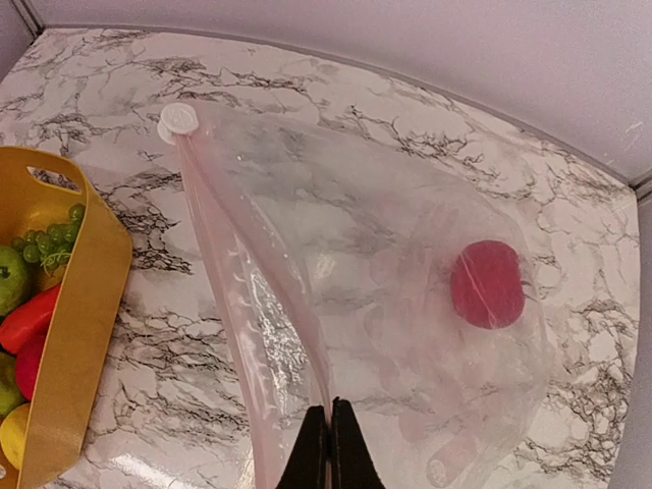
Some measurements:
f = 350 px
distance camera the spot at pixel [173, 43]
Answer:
434 mm
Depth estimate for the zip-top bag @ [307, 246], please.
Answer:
337 mm
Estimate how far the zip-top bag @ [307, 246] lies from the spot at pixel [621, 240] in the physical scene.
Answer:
439 mm
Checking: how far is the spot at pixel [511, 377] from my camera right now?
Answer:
305 mm
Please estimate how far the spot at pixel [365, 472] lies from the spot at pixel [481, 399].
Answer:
299 mm
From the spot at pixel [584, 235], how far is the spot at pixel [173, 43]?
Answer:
630 mm
